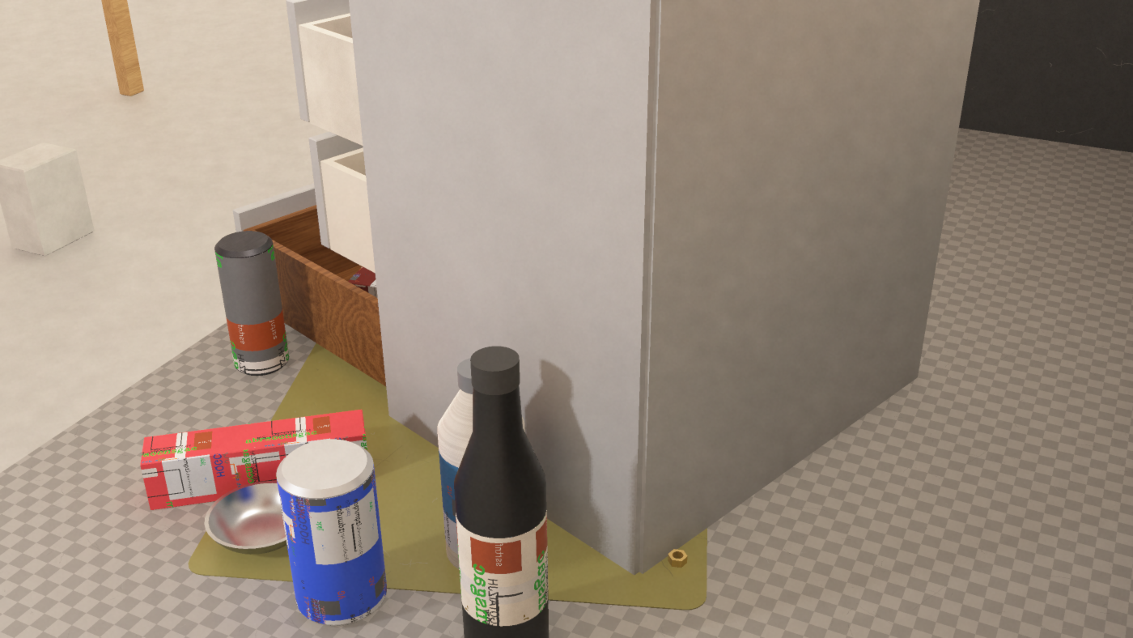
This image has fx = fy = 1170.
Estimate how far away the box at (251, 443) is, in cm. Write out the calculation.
Physical size ≈ 4.9 cm
Endpoints: (249, 423), (257, 481)
Apparent size = √((257 − 249)² + (481 − 423)²) = 59 px
Depth = focal length × physical size ÷ apparent size = 1170 × 4.9 ÷ 59 = 97.2 cm
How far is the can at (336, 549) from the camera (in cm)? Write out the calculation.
Physical size ≈ 13.3 cm
Endpoints: (320, 441), (347, 624)
Apparent size = √((347 − 320)² + (624 − 441)²) = 185 px
Depth = focal length × physical size ÷ apparent size = 1170 × 13.3 ÷ 185 = 84.1 cm
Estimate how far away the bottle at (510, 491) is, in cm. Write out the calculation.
Physical size ≈ 5.8 cm
Endpoints: (455, 493), (545, 491)
Apparent size = √((545 − 455)² + (493 − 491)²) = 90 px
Depth = focal length × physical size ÷ apparent size = 1170 × 5.8 ÷ 90 = 75.4 cm
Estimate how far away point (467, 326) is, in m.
0.93
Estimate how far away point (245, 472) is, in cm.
95.9
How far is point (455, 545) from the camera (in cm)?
88.2
